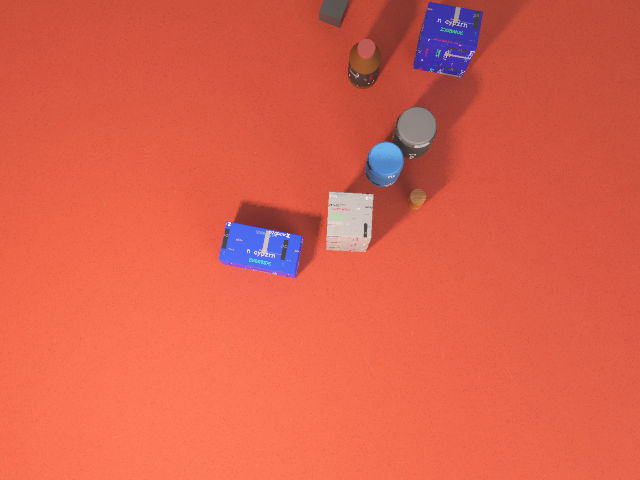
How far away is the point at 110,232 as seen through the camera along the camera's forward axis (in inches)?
66.47

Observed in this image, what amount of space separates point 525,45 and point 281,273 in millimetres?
622

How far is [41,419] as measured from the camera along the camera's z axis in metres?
1.646

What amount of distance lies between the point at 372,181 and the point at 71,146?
1.818 feet

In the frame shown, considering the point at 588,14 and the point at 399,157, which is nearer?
the point at 399,157

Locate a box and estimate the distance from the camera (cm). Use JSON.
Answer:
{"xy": [447, 39], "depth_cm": 156.0}

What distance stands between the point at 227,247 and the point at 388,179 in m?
0.303

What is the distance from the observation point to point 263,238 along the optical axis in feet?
5.269

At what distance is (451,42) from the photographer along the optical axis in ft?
5.117

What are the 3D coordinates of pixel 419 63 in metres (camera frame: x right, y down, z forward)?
(0.180, -0.320, 1.691)

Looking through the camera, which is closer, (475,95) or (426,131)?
(426,131)

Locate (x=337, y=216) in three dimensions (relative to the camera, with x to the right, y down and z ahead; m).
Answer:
(0.028, -0.038, 1.492)

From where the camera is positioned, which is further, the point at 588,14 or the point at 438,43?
the point at 588,14

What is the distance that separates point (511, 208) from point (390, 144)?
0.871ft

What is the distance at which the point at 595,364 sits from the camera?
165.6 centimetres

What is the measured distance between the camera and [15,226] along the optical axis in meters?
1.690

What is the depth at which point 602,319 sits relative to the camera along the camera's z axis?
65.59 inches

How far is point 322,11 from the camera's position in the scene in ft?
5.568
